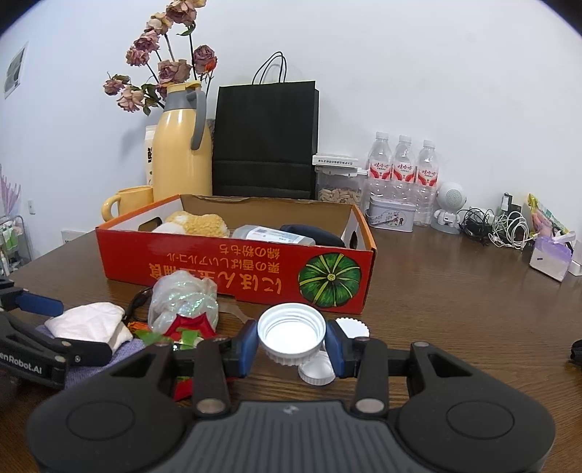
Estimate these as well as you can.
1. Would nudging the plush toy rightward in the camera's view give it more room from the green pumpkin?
no
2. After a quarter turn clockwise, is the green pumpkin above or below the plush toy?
below
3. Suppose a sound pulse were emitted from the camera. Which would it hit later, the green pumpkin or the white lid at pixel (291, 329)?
the green pumpkin
